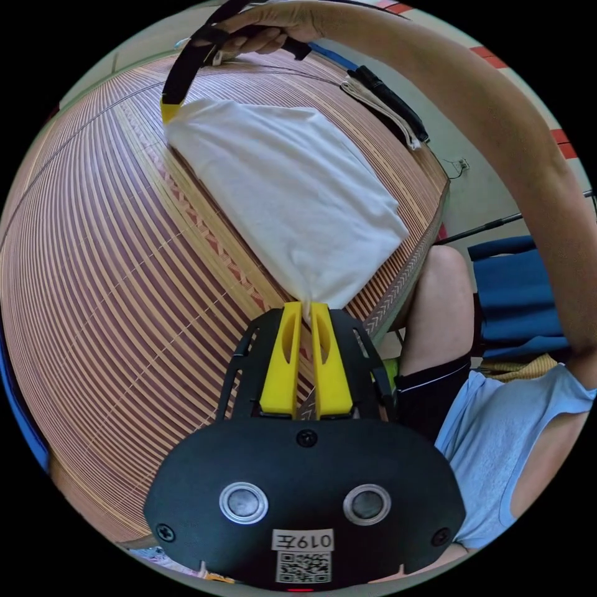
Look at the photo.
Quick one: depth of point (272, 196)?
Point (272, 196) sits about 32.7 cm away.
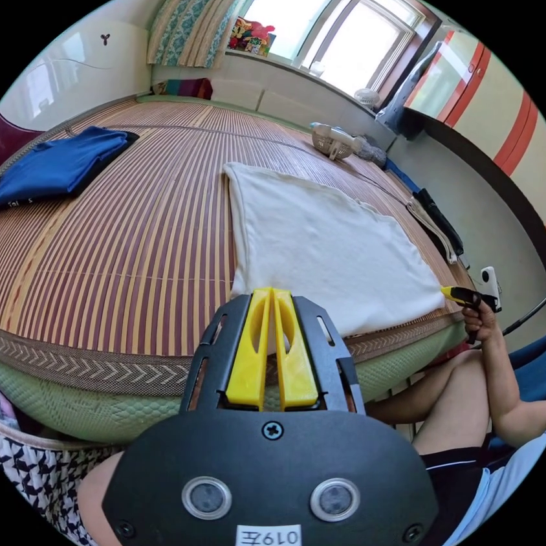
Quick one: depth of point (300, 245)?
Point (300, 245) sits about 46.7 cm away.
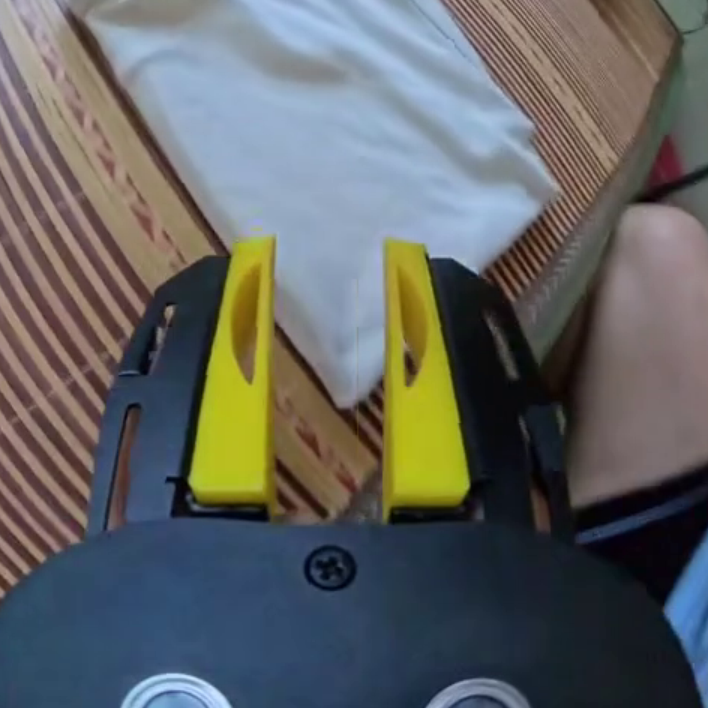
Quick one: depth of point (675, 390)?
Point (675, 390) sits about 62.4 cm away.
